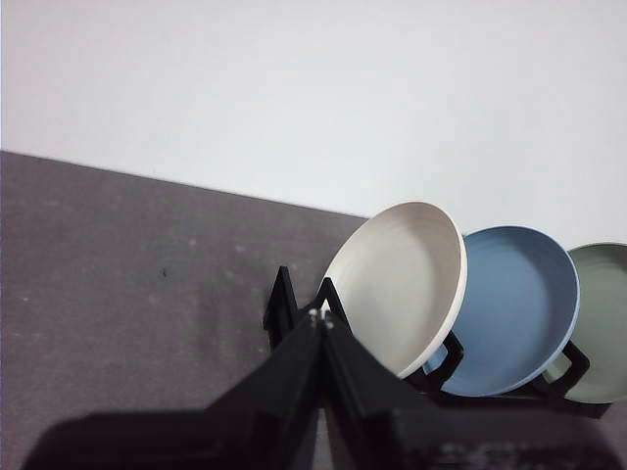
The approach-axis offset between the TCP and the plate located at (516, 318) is 11.4 in.
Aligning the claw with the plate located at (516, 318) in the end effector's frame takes 8.0 in to the right and 6.8 in down.
